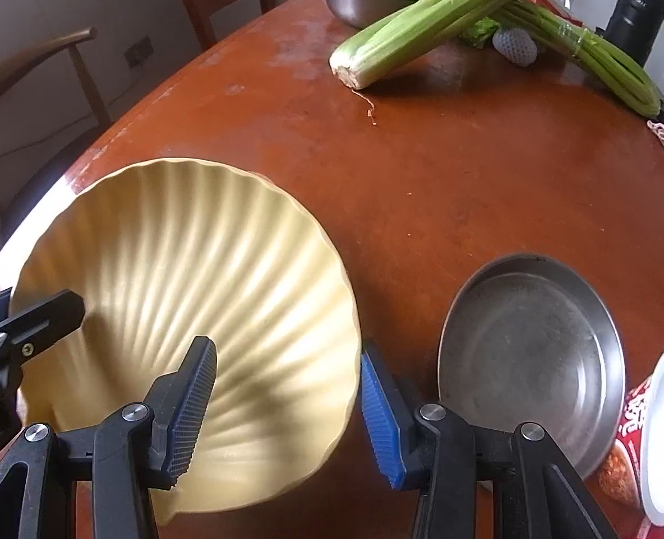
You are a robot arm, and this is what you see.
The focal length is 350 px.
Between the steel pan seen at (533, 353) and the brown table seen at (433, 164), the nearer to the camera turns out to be the steel pan.
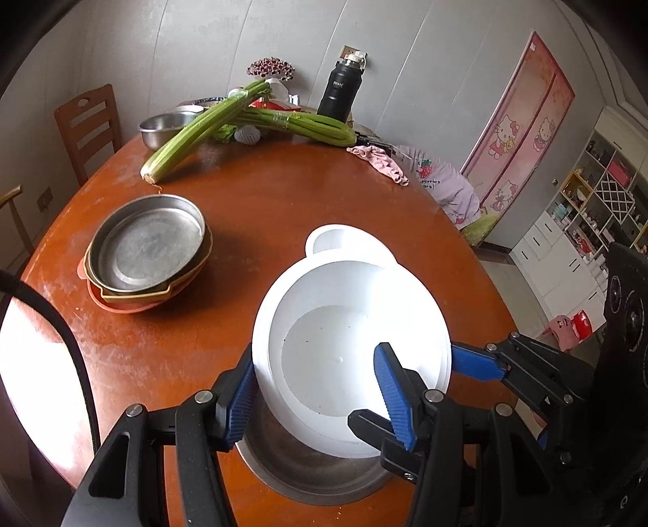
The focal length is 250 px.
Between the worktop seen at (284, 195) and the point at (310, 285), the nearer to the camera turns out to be the point at (310, 285).
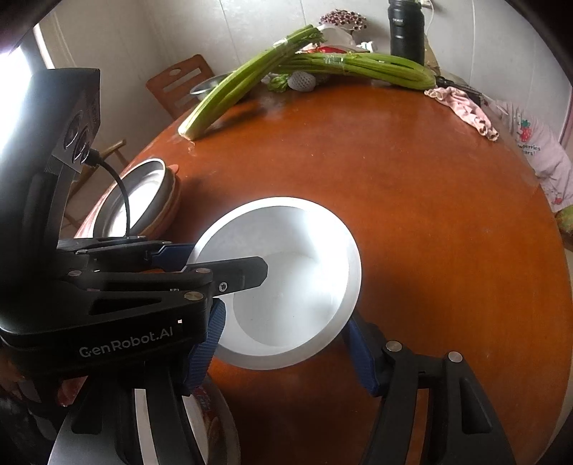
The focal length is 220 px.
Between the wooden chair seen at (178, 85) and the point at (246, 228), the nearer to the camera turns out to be the point at (246, 228).
